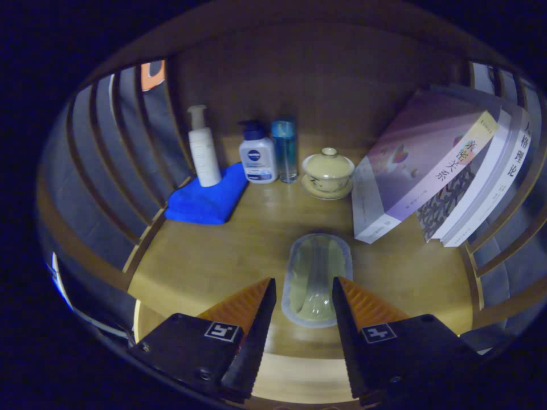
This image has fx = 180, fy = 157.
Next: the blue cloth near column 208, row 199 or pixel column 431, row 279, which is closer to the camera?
Pixel column 431, row 279.
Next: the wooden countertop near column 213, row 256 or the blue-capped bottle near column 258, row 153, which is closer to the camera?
The wooden countertop.
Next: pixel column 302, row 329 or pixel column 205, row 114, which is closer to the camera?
Pixel column 302, row 329.
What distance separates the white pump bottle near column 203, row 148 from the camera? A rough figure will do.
30 cm.
